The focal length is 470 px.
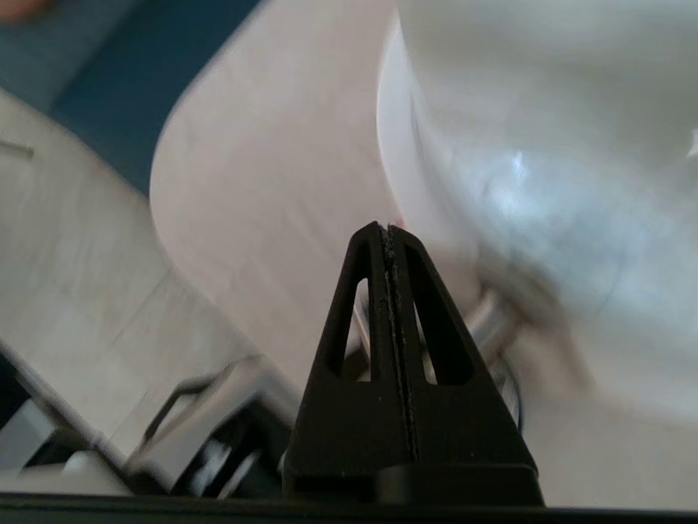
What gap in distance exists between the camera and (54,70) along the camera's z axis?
3.100ft

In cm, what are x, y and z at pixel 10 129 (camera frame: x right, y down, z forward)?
(-120.3, -46.9, 162.0)

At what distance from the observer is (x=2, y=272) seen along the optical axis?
148.0cm

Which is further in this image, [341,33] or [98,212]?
[98,212]

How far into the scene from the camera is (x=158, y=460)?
3.057 feet

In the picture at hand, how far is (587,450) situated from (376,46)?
38.1 cm

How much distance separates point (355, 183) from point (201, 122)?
0.595ft

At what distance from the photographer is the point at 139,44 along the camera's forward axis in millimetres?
934

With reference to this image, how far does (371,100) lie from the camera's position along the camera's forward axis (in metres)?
0.43

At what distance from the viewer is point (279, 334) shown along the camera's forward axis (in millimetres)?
401

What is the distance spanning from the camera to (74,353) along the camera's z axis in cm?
133.3

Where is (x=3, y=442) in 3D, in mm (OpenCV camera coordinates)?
(-362, 188, 475)

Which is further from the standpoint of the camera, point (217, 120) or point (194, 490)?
point (194, 490)

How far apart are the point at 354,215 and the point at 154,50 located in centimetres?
74.6

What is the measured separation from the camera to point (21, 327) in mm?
1408

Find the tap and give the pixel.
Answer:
(497,321)

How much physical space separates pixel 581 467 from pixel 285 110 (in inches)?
15.21
